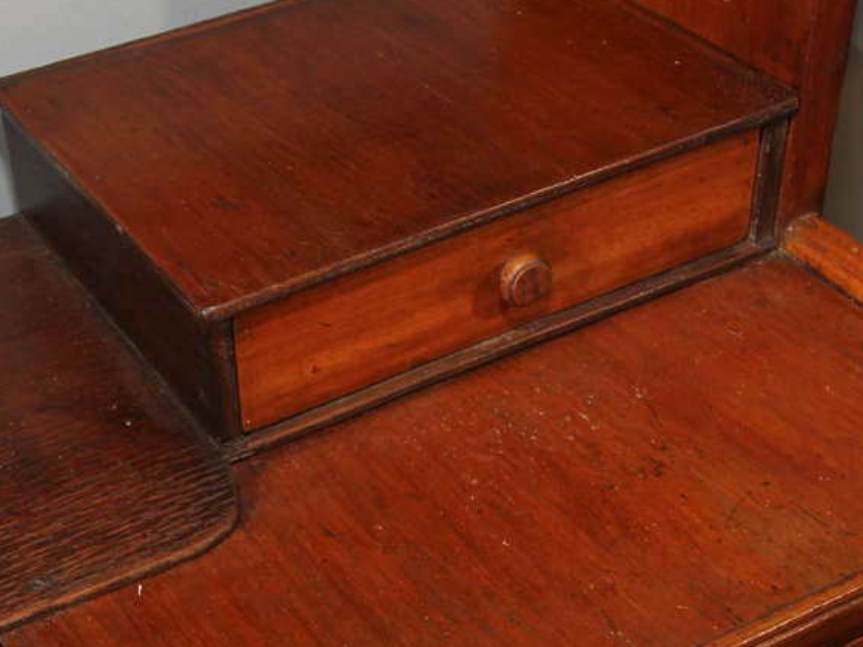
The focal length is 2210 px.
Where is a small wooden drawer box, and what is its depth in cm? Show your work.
Location: (392, 181)
Opposite edges: (37, 222), (783, 128)
Size in pixels = sqrt((783 - 37)^2 + (222 - 128)^2) = 752 px
Actual size: about 31.4 cm
Depth = focal length * actual size / size in pixels = 2210 * 31.4 / 752 = 92.3 cm
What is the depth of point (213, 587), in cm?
82.0
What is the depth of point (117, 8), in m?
1.043
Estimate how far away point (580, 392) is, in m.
0.895
